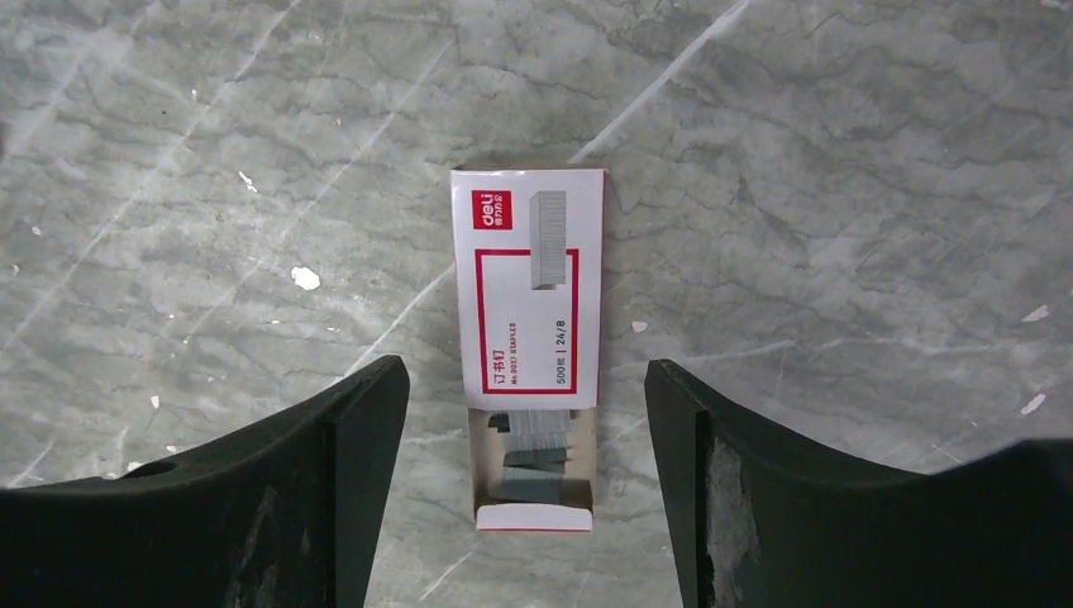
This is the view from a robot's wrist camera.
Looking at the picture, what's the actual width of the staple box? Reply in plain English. 3.8cm
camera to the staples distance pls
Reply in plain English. Roughly 17.2cm from the viewpoint.
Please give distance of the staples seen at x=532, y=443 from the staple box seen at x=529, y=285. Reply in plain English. Straight line: 5.6cm.
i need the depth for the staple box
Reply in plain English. Around 14.5cm.
